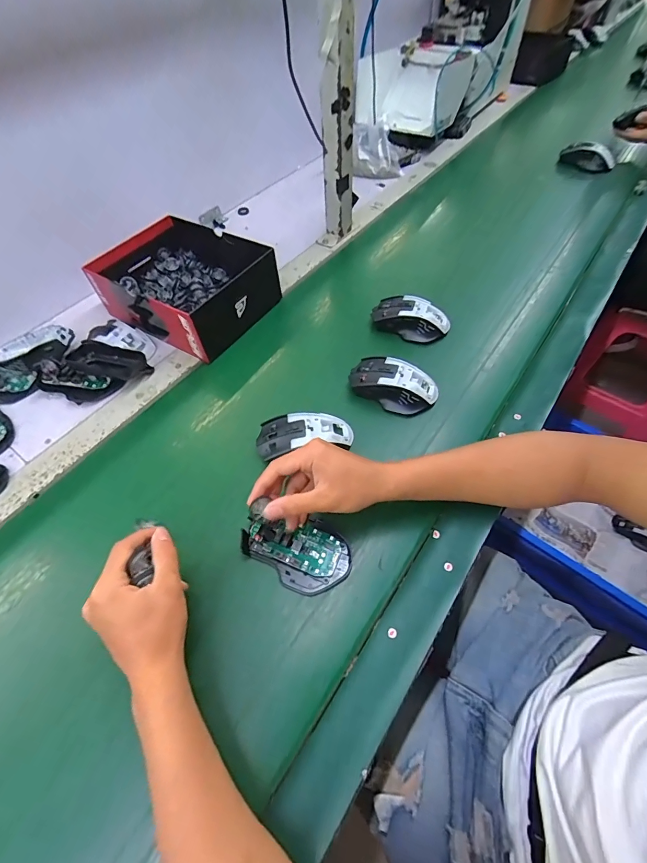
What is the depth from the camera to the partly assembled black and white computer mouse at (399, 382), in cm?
50.9
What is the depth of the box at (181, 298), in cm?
63.1
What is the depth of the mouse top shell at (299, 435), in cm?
46.8
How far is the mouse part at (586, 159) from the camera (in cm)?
89.7
